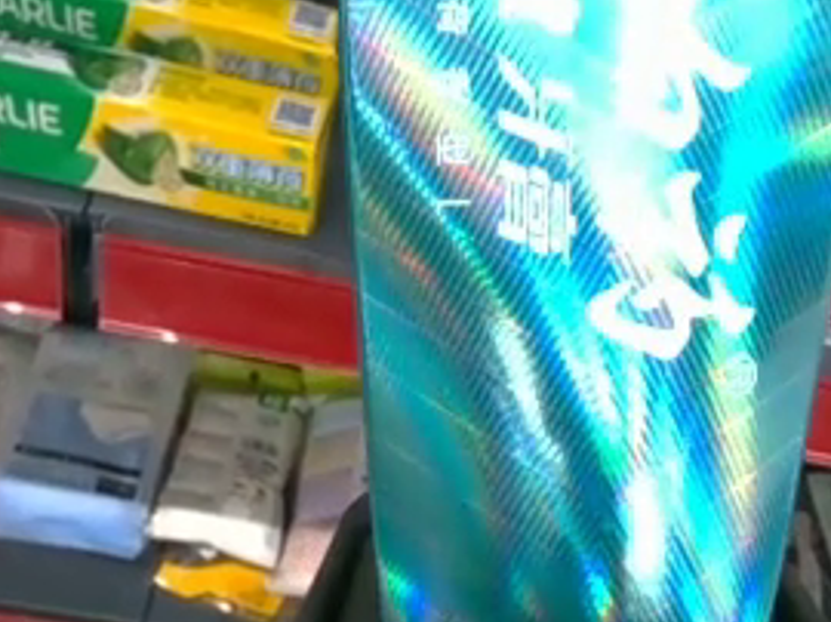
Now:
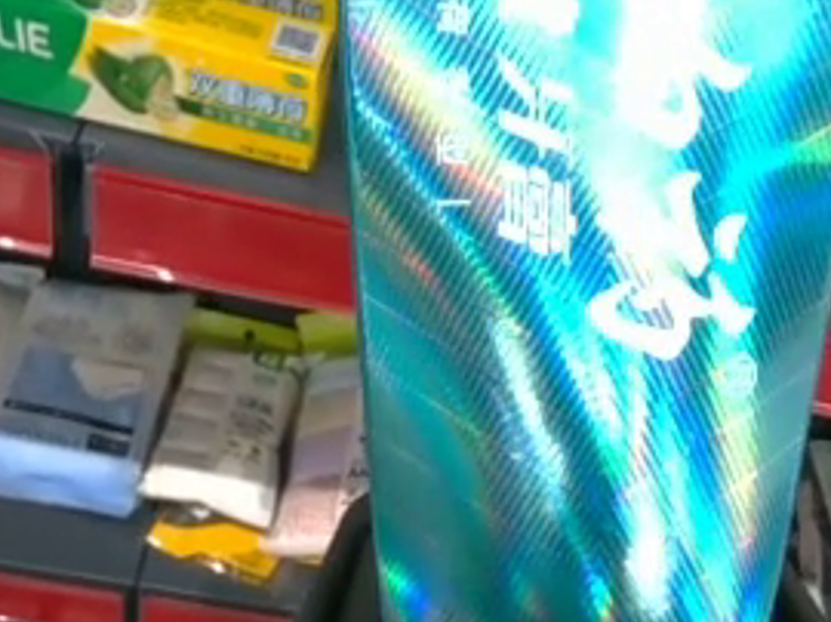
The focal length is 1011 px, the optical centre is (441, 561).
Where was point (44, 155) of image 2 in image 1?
[54, 224]
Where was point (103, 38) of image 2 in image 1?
[110, 116]
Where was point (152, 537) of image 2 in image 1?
[159, 578]
